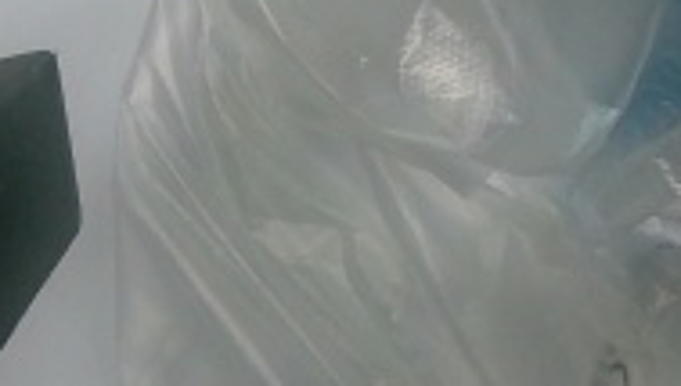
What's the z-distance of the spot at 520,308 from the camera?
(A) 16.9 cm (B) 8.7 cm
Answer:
A
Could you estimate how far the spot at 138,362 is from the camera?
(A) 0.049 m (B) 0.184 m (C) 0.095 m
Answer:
B
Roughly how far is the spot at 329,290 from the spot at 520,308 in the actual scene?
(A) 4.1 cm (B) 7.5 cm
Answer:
A
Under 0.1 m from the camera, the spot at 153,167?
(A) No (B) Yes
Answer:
A
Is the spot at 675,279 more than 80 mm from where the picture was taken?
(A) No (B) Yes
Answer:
B
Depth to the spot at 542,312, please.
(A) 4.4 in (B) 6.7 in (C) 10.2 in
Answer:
B
